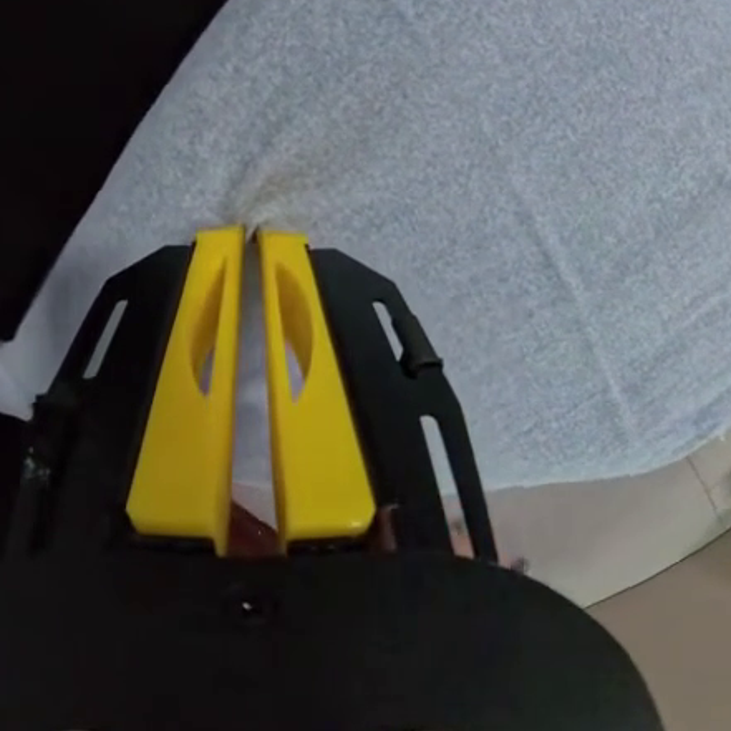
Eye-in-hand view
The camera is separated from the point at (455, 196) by 19 centimeters.
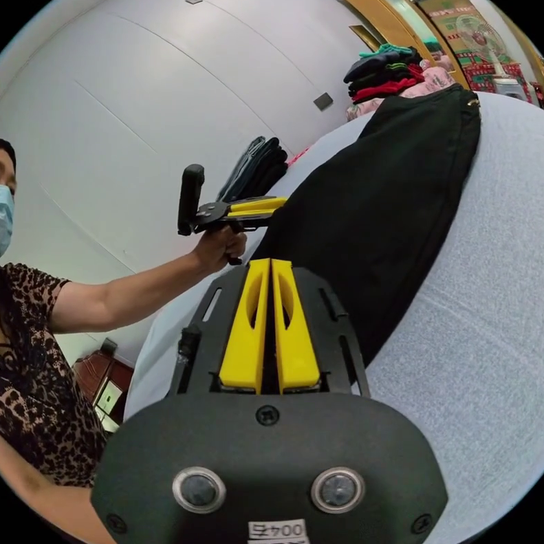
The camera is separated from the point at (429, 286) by 14 centimeters.
